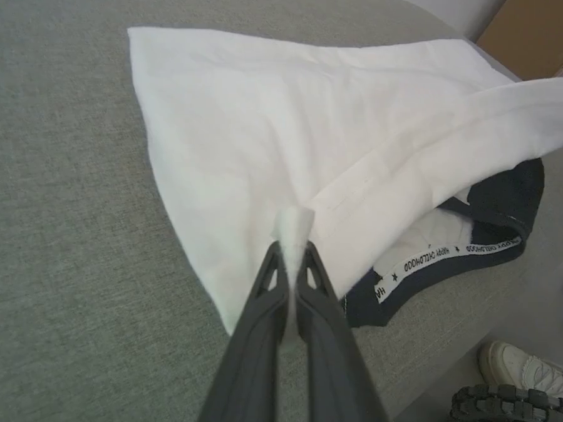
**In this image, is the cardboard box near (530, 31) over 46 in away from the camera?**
no

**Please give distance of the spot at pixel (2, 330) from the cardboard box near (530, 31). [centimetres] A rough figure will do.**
around 118 cm

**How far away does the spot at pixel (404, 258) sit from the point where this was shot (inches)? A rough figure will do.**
around 8 in

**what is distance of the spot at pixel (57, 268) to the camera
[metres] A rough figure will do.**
around 0.14 m

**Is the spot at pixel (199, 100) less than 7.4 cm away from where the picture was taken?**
no

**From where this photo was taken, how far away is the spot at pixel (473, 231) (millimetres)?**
around 228 mm

